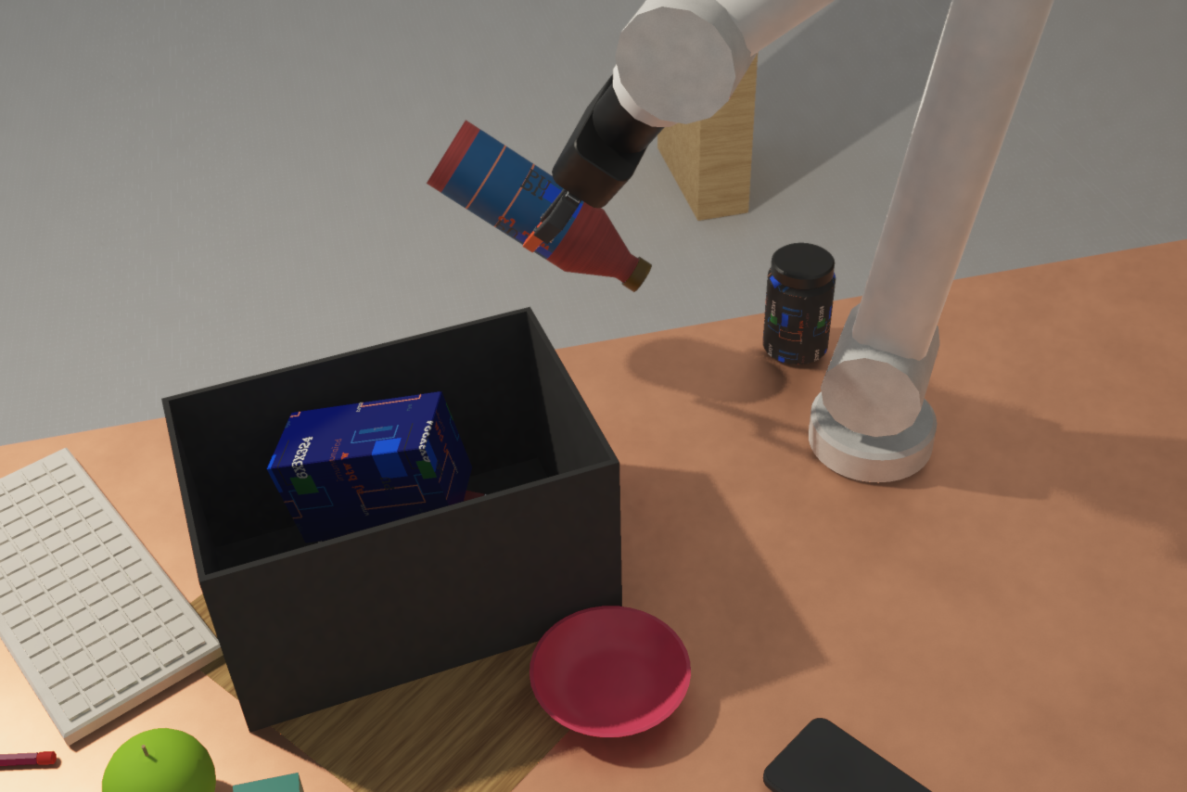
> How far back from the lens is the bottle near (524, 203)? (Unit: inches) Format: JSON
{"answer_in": 45.0}
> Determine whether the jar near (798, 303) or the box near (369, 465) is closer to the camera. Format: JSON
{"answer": "box"}
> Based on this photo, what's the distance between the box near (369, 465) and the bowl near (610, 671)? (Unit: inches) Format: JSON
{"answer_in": 9.6}
